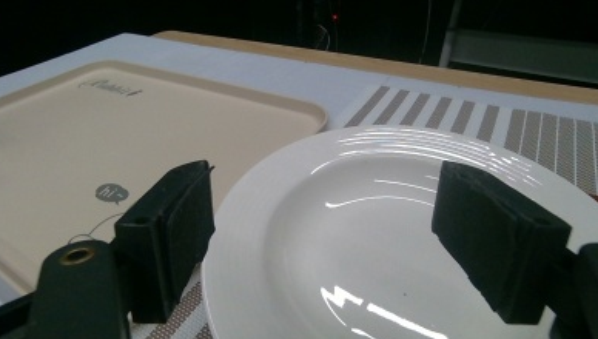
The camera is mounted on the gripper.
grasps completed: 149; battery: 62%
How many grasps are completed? 149 grasps have been completed.
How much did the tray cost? I can't tell the tray's price from a photo.
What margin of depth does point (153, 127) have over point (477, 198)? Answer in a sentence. Taking point (477, 198) as the reference, point (153, 127) is farther away by 258 mm.
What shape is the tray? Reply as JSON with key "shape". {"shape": "rounded rectangle"}
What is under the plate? A striped placemat.
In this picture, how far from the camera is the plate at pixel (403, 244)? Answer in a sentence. From the lens, the plate at pixel (403, 244) is about 201 mm away.
